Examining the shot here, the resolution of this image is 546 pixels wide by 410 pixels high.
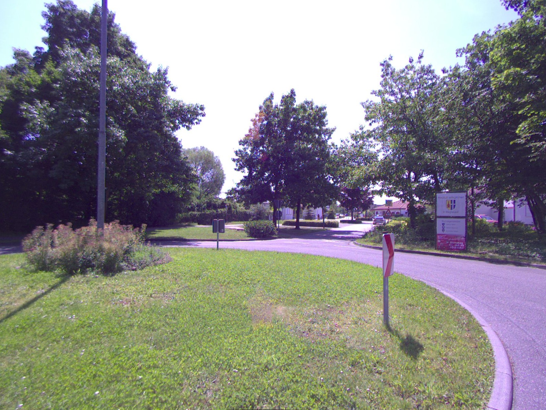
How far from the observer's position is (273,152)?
30.4 metres

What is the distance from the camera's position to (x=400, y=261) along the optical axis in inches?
418

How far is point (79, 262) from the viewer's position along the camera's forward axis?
5.99 metres

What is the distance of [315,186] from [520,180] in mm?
17164

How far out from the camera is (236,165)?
119ft

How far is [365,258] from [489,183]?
39.7 feet

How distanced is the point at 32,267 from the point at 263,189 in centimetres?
2524

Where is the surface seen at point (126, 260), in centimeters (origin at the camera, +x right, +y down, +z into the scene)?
(-290, 105, 657)

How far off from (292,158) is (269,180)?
9.53 feet

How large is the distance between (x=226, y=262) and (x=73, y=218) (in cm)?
2265

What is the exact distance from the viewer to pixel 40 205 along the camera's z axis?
2267 cm

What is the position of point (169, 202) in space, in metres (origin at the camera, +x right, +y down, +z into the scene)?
(-10.12, -0.21, 32.66)

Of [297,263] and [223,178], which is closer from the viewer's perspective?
[297,263]

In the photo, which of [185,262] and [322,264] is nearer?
[185,262]

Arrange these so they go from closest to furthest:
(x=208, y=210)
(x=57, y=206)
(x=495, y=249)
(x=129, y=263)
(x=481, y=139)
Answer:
(x=129, y=263) < (x=495, y=249) < (x=481, y=139) < (x=57, y=206) < (x=208, y=210)

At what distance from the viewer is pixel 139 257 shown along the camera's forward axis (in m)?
6.65

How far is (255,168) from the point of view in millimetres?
34383

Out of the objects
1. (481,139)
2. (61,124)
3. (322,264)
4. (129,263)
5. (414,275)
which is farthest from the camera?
(481,139)

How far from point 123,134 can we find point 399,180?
1846cm

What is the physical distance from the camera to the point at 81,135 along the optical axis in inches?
586

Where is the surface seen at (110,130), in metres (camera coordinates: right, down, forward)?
(-7.65, -3.38, 15.63)

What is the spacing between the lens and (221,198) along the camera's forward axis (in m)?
48.1

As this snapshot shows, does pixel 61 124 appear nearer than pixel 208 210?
Yes
